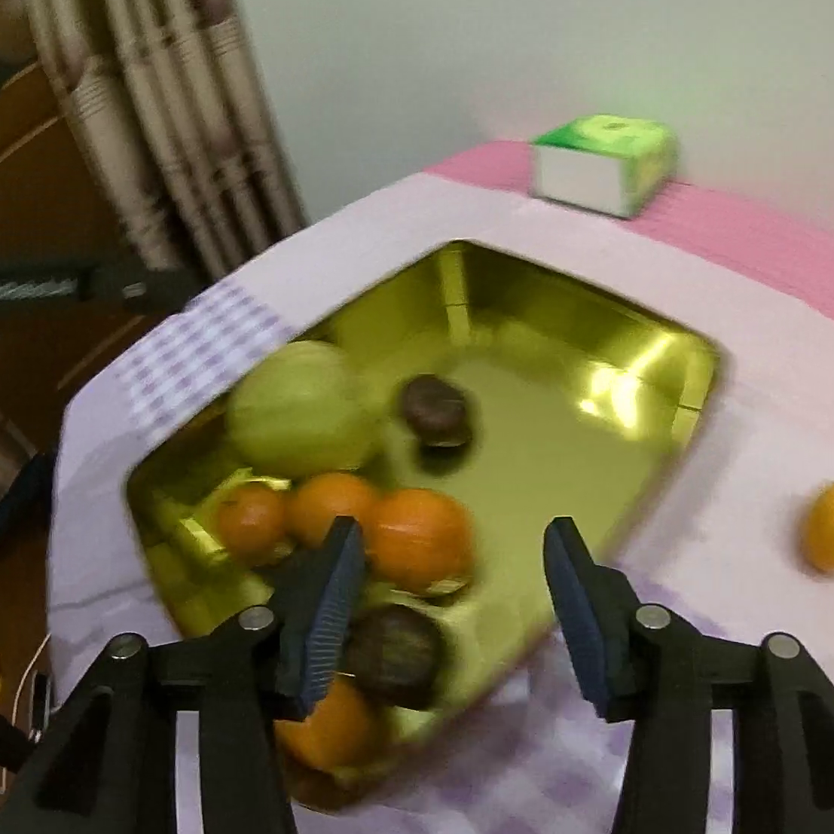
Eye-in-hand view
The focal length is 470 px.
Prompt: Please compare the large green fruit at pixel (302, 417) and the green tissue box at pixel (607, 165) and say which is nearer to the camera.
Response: large green fruit

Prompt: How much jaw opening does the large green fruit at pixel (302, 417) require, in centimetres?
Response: 6.0

